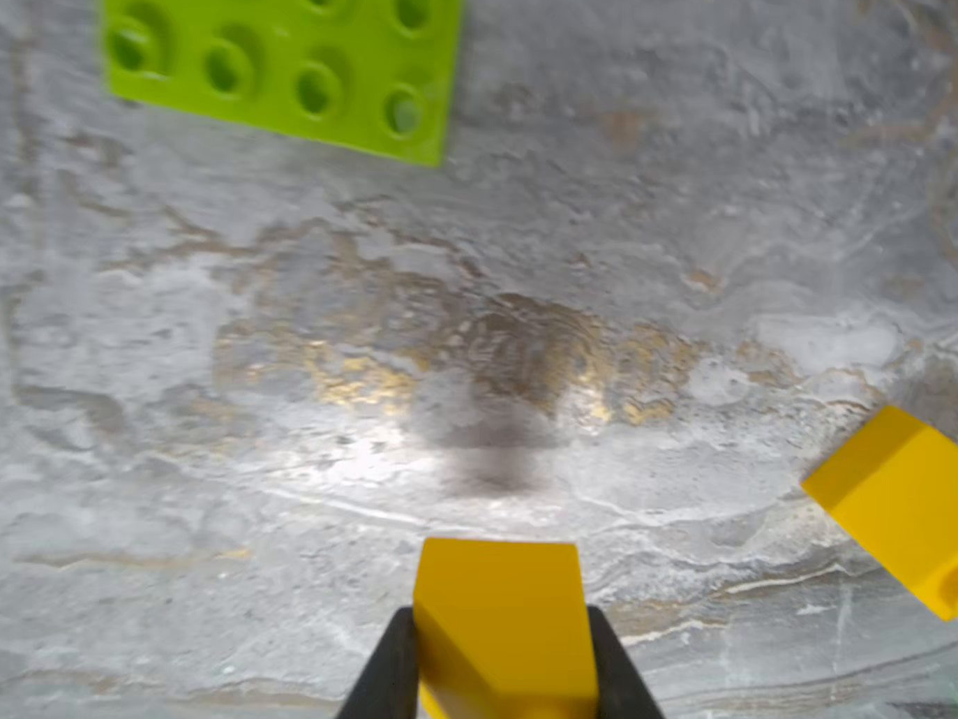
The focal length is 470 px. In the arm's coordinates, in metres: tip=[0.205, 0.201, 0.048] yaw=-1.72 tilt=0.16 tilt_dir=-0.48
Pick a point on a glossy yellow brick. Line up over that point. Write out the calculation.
Glossy yellow brick: at (496, 582)
Where the gripper would land: (505, 636)
Offset right in the picture ≈ -0.002 m
Offset up in the picture ≈ 0.016 m
Picture right, in the arm's axes = (cos(yaw), sin(yaw)) = (cos(-1.72), sin(-1.72)) = (-0.149, -0.989)
Picture up, in the arm's axes = (-sin(yaw), cos(yaw)) = (0.989, -0.149)
Move = offset right × picture right + offset up × picture up = -0.002 × (-0.149, -0.989) + 0.016 × (0.989, -0.149) = (0.016, 0.000) m
Target = tip + move = (0.205, 0.201) + (0.016, 0.000) = (0.221, 0.201) m
Length of the move = √(0.016² + 0.000²) = 0.016 m
Lined up before moving (within 0.02 m)? 0.016 < 0.02, so yes
